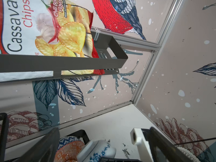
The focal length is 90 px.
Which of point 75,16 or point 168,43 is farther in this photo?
point 168,43

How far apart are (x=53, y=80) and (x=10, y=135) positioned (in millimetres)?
270

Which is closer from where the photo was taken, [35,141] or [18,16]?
[18,16]

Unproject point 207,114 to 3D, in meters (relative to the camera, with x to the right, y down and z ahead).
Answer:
(0.468, 0.148, 0.462)

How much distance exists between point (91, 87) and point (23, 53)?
1.143ft

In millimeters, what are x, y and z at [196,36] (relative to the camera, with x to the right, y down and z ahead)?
(425, -203, 462)

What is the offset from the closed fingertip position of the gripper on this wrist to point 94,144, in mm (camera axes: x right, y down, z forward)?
(-27, 91, 121)

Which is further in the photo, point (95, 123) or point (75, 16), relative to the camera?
point (95, 123)

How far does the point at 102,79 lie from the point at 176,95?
1.435 feet

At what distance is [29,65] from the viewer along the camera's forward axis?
0.488ft

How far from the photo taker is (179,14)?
0.50 m

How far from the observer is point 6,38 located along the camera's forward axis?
0.14 meters

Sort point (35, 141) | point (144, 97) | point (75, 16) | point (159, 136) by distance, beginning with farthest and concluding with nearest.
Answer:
point (144, 97), point (35, 141), point (75, 16), point (159, 136)

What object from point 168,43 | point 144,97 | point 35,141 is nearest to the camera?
point 35,141

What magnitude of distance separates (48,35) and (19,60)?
75 millimetres

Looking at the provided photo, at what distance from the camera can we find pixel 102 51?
35.2 cm

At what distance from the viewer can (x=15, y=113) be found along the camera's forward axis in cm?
32.6

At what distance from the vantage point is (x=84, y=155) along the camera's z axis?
20.1cm

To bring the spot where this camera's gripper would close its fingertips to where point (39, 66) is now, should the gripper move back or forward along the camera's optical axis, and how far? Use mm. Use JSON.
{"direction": "forward", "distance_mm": 63}

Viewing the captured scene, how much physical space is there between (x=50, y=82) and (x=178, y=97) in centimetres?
66.8

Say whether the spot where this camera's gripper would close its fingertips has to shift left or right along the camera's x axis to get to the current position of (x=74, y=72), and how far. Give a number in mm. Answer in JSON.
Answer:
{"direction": "left", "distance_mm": 73}

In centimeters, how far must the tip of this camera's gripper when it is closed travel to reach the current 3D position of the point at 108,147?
15.4

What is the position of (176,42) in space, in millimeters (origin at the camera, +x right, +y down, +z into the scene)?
(378, -201, 528)

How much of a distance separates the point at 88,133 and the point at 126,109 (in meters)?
0.31

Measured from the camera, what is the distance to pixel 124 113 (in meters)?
0.62

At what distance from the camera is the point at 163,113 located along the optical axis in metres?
0.62

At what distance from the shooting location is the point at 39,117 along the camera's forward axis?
0.39m
